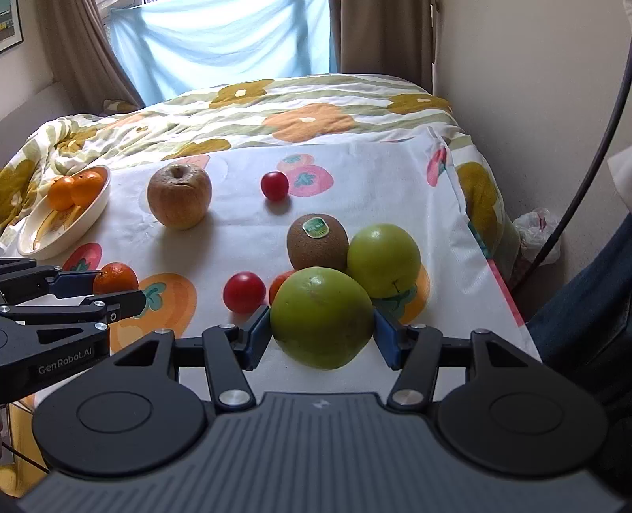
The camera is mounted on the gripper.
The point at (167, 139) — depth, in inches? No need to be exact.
37 in.

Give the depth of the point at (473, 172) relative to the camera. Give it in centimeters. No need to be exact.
58 cm.

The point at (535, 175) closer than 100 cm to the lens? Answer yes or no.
Yes.

